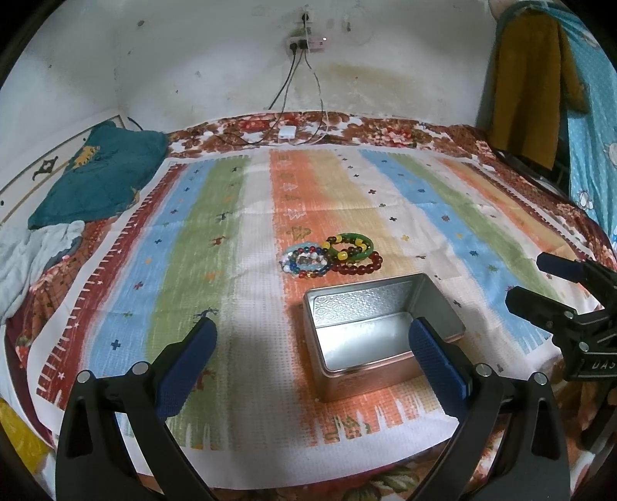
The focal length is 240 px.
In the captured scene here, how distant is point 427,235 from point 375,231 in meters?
0.11

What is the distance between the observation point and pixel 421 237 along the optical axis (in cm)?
41.8

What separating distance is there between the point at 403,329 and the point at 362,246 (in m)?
0.16

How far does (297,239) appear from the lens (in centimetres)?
40.3

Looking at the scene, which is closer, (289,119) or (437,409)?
(437,409)

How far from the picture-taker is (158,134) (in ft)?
2.48

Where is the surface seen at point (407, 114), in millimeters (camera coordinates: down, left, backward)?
(-764, -516, -1052)

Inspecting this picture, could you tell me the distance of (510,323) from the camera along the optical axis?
256 mm

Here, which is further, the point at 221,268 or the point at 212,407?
the point at 221,268

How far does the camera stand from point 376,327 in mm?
270

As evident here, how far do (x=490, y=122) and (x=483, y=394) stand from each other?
1.68 m

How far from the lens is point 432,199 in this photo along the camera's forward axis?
1.771 ft

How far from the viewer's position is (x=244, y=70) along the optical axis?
82.0cm

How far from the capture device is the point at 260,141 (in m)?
0.84

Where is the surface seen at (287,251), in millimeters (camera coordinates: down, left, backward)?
(-5, 40, -375)

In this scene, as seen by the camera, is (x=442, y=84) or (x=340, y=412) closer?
(x=340, y=412)

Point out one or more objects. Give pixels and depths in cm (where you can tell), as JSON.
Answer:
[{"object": "metal tin", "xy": [380, 332], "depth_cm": 26.6}, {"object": "striped cloth", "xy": [185, 247], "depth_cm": 37.8}, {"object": "bracelets", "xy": [332, 256]}]

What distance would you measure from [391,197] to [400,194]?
3.3cm
